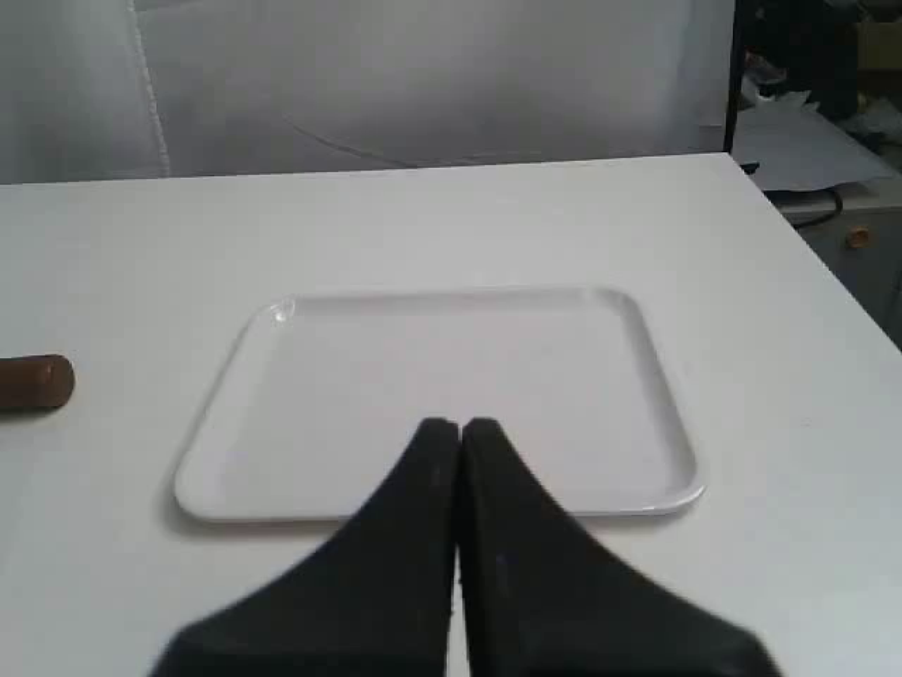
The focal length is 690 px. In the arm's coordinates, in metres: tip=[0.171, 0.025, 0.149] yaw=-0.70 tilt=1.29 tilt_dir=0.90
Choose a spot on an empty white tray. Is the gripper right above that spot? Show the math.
Empty white tray: at (440, 401)
Where the gripper would land: below the picture
Error right in the picture ~ -0.016 m
Error up in the picture ~ 0.216 m
Picture right, in the arm's axes = (cos(yaw), sin(yaw)) = (cos(-0.70), sin(-0.70)) = (0.765, -0.644)
Picture up, in the arm's axes = (-sin(yaw), cos(yaw)) = (0.644, 0.765)
Move = error right * picture right + error up * picture up = -0.016 * (0.765, -0.644) + 0.216 * (0.644, 0.765) = (0.127, 0.176) m
New position = tip + move = (0.171, 0.025) + (0.127, 0.176) = (0.298, 0.201) m
Distance to move = sqrt(0.127**2 + 0.176**2) = 0.217 m
Lined up (within 0.02 m)? 0.217 >= 0.02, so no
